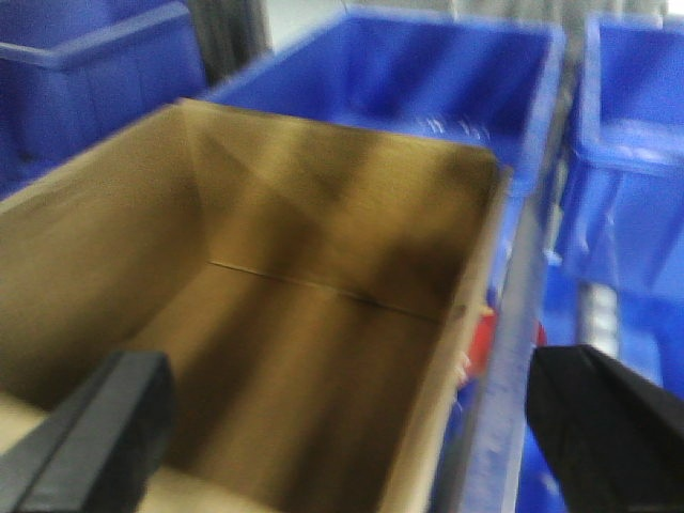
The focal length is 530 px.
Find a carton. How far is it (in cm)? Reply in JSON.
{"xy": [300, 354], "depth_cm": 50.5}
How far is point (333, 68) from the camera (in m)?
0.915
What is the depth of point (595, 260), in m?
0.554
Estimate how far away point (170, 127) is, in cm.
51.0
